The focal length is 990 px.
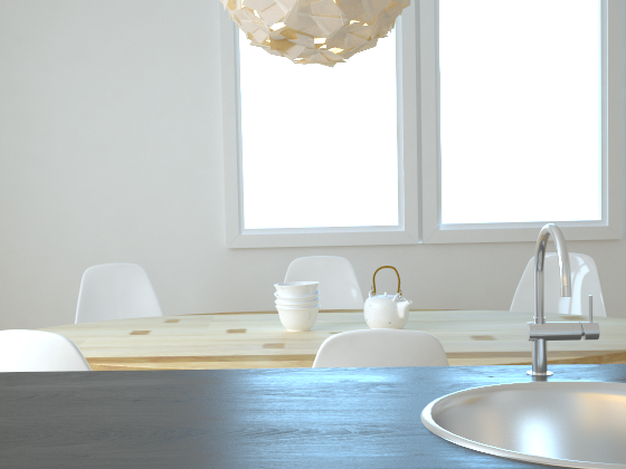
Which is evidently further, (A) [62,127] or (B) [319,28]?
(A) [62,127]

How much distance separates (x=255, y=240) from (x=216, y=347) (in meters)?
1.86

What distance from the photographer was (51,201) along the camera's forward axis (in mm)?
4830

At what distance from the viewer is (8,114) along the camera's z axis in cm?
480

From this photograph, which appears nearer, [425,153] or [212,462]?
[212,462]

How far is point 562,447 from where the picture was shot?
1.34m

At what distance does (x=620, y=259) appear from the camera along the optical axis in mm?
4918

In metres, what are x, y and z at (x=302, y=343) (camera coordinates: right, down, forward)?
(-0.03, 0.33, 3.05)

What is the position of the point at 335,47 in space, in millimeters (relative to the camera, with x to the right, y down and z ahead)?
(67, -567, 3029)

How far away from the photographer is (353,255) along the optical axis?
16.0ft

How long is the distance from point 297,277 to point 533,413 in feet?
9.45

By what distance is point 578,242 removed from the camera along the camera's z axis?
4906mm

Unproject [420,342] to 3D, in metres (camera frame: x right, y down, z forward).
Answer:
(0.23, 0.23, 2.18)

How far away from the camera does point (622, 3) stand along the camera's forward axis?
485 cm

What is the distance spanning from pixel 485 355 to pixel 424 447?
5.90ft

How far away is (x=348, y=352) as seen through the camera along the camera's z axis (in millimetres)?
2182

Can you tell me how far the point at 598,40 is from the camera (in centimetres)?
486

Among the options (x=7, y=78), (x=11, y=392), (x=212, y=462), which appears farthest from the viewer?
(x=7, y=78)

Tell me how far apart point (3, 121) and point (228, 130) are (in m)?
1.13

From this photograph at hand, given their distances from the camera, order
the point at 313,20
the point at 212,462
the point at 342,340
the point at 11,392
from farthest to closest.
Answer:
the point at 313,20 → the point at 342,340 → the point at 11,392 → the point at 212,462

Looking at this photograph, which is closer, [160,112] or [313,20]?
[313,20]

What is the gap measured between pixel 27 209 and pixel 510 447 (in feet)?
12.8

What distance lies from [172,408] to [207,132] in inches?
145
